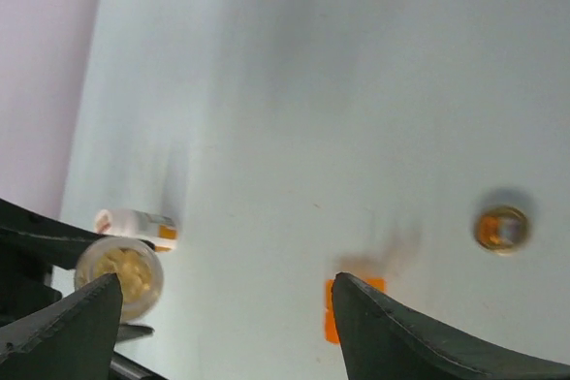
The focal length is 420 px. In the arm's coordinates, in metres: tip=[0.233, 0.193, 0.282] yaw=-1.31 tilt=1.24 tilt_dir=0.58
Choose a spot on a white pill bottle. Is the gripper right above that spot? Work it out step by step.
White pill bottle: at (117, 222)
Going straight down, the gripper lands at: (446, 310)
Offset right in the picture ~ -0.319 m
Offset up in the picture ~ 0.111 m
Picture right, in the arm's axes = (cos(yaw), sin(yaw)) = (cos(-1.31), sin(-1.31)) = (0.258, -0.966)
Picture up, in the arm's axes = (-sin(yaw), cos(yaw)) = (0.966, 0.258)
Move = offset right * picture right + offset up * picture up = -0.319 * (0.258, -0.966) + 0.111 * (0.966, 0.258) = (0.025, 0.337) m
New position = tip + move = (0.233, 0.193) + (0.025, 0.337) = (0.258, 0.530) m
Distance to move = sqrt(0.025**2 + 0.337**2) = 0.338 m
Lined up (within 0.02 m)? 0.338 >= 0.02, so no
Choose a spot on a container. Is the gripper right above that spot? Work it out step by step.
Container: at (120, 256)
Going straight down, the gripper lands at: (446, 310)
Offset right in the picture ~ -0.113 m
Offset up in the picture ~ 0.027 m
Picture right, in the arm's axes = (cos(yaw), sin(yaw)) = (cos(-1.31), sin(-1.31)) = (0.258, -0.966)
Picture up, in the arm's axes = (-sin(yaw), cos(yaw)) = (0.966, 0.258)
Move = offset right * picture right + offset up * picture up = -0.113 * (0.258, -0.966) + 0.027 * (0.966, 0.258) = (-0.003, 0.116) m
New position = tip + move = (0.233, 0.193) + (-0.003, 0.116) = (0.230, 0.309) m
Distance to move = sqrt((-0.003)**2 + 0.116**2) = 0.116 m
Lined up (within 0.02 m)? 0.116 >= 0.02, so no
